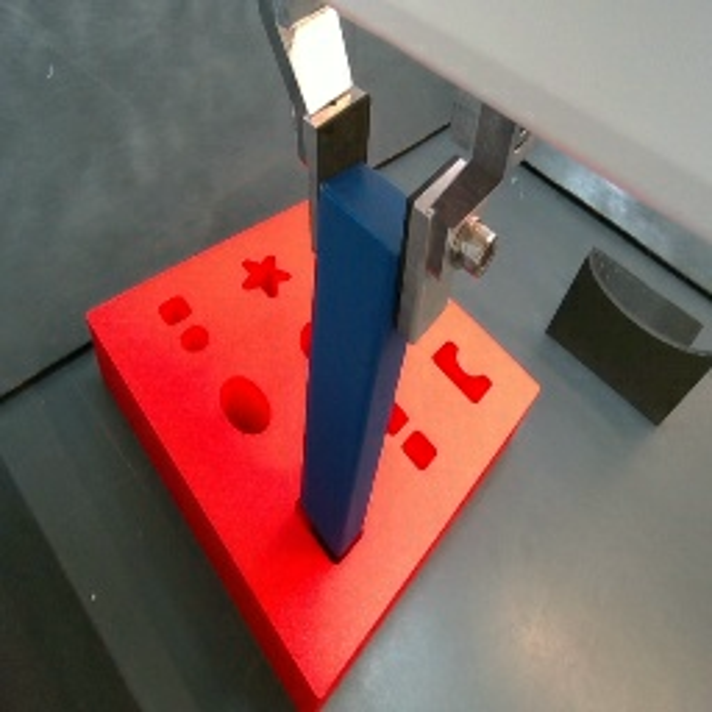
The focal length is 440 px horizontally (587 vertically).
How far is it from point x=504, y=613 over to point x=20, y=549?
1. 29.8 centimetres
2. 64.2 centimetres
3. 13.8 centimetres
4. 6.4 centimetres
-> 1.
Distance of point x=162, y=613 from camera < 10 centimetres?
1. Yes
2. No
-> 2.
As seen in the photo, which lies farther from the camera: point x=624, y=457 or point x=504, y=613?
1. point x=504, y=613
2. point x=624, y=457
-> 2.
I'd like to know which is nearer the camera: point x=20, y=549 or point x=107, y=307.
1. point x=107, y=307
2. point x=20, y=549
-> 2.
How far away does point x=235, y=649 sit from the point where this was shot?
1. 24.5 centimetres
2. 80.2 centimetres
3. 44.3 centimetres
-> 1.
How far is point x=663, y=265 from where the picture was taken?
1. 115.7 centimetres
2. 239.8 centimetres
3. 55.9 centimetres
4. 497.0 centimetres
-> 3.
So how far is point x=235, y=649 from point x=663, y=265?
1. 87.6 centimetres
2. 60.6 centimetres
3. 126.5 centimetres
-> 2.
